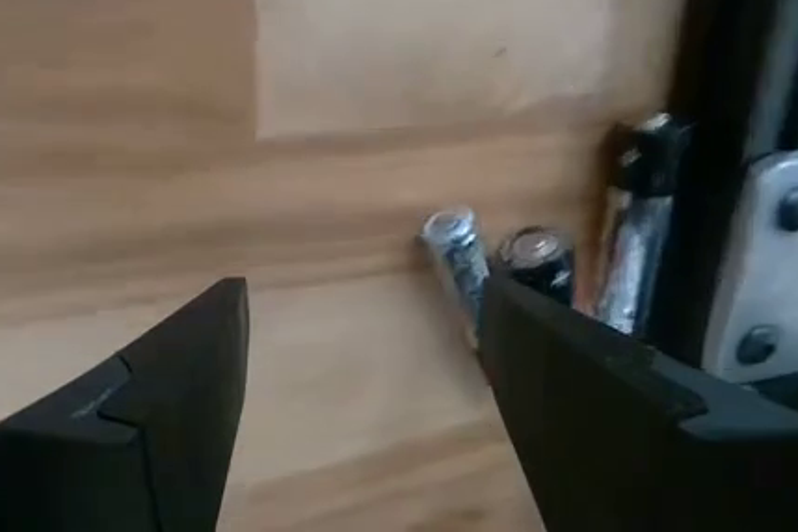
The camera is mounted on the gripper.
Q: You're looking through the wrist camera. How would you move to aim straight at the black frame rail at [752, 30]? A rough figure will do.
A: 0.07m right; 0.05m up
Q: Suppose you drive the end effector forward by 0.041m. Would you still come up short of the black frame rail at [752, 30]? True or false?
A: false
